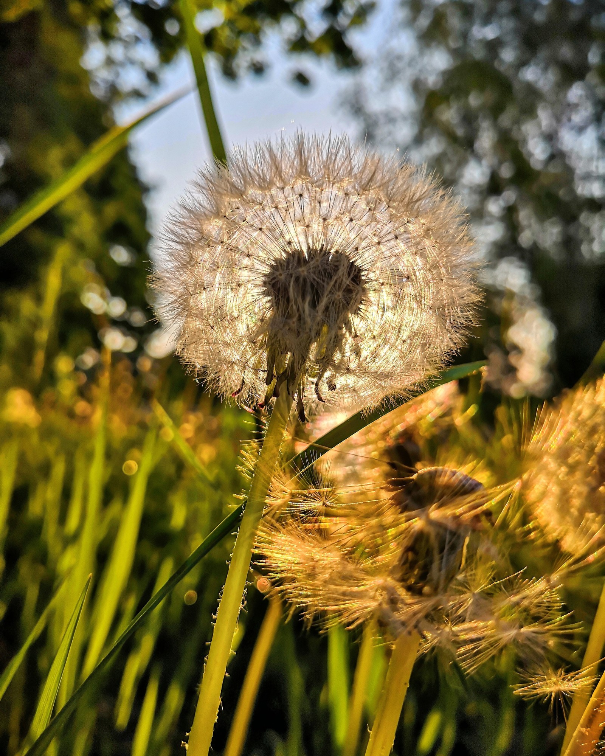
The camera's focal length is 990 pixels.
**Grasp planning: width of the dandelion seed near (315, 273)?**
1.8 in

